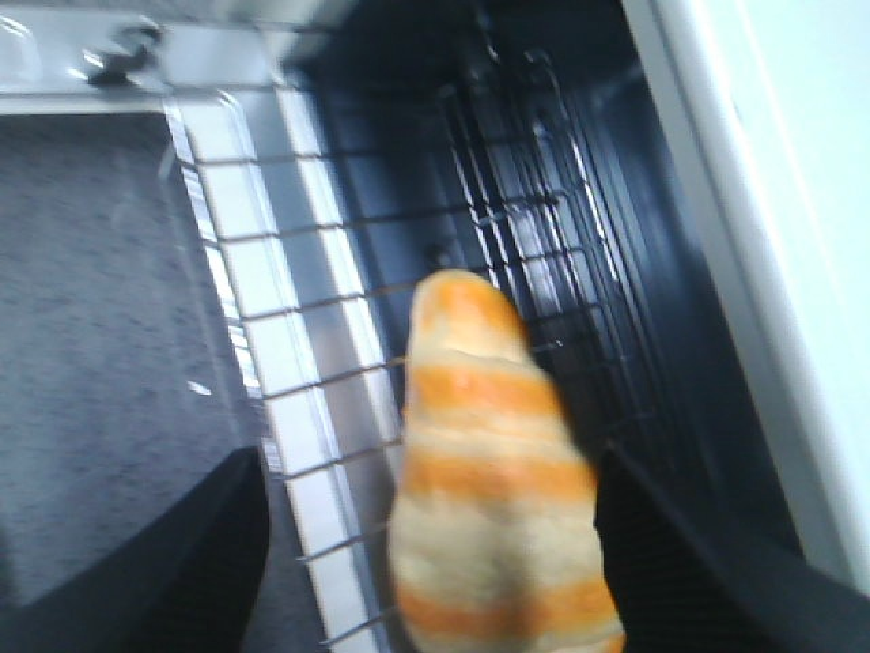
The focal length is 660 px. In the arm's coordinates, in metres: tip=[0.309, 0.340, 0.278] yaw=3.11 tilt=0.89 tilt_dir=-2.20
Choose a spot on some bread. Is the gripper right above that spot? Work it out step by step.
Bread: at (494, 540)
Where the gripper would land: (230, 523)
Gap right in the image ≈ 0.046 m
Gap up in the image ≈ -0.008 m
Image right, in the arm's axes = (cos(yaw), sin(yaw)) = (cos(3.11), sin(3.11)) = (-1.000, 0.032)
Image up, in the arm's axes = (-sin(yaw), cos(yaw)) = (-0.032, -1.000)
Move = gap right × image right + gap up × image up = 0.046 × (-1.000, 0.032) + (-0.008) × (-0.032, -1.000) = (-0.046, 0.009) m
New position = tip + move = (0.309, 0.340) + (-0.046, 0.009) = (0.263, 0.349) m
Length of the move = √((-0.046)² + 0.009²) = 0.047 m
Lined up (within 0.02 m)? 0.047 ≥ 0.02, so no
